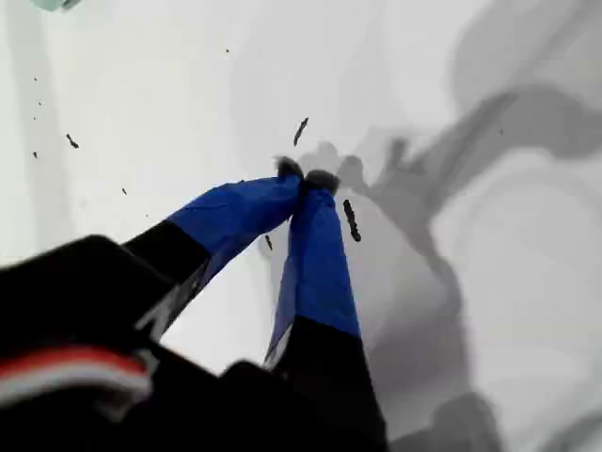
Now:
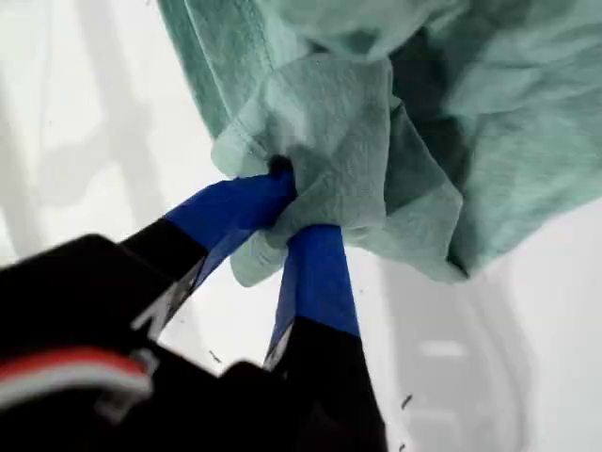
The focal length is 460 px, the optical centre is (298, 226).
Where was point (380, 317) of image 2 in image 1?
[272, 76]
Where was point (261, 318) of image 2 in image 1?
[121, 107]
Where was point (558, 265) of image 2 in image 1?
out of view
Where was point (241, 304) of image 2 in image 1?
[99, 89]
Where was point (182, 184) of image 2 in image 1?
out of view
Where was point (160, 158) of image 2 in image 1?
out of view
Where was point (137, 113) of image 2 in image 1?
out of view
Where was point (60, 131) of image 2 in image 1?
out of view
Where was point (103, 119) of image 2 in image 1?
out of view
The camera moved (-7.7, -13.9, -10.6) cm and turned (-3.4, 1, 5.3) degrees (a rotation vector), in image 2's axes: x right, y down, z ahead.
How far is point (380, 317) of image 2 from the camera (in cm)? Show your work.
Same point in image 1: (272, 76)
Lens distortion: small
Corrected for the turn = (272, 76) rotated by (3.4, -1, -5.3) degrees = (248, 48)
Disparity in y = 48 - 317 = -269 px
Pixels from centre = 48 - 226 = -178 px
Depth = (focal length * move down - pixels from centre * move ahead) / disparity = (460 * (-13.9) - (-178) * (-10.6)) / (-269) = (-6394 - 1886.8) / (-269) = -8280.8 / (-269) = 30.8 cm
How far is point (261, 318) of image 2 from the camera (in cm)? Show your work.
Same point in image 1: (121, 107)
Lens distortion: small
Corrected for the turn = (121, 107) rotated by (3.4, -1, -5.3) degrees = (97, 94)
Disparity in y = 94 - 318 = -224 px
Pixels from centre = 94 - 226 = -132 px
Depth = (focal length * move down - pixels from centre * move ahead) / disparity = (460 * (-13.9) - (-132) * (-10.6)) / (-224) = (-6394 - 1399.2) / (-224) = -7793.2 / (-224) = 34.8 cm
